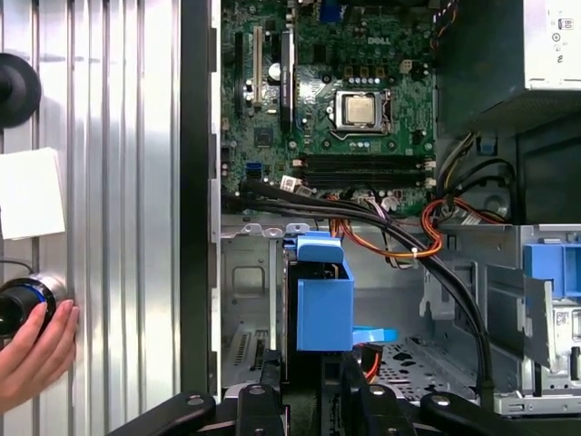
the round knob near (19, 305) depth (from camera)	36.2 centimetres
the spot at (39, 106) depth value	40.9 centimetres
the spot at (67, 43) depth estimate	41.1 centimetres
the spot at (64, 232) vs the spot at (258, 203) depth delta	6.3 centimetres
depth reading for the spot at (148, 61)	41.6 centimetres
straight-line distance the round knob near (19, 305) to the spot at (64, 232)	8.9 centimetres
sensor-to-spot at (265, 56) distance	40.0 centimetres
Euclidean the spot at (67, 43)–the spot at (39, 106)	8.1 centimetres
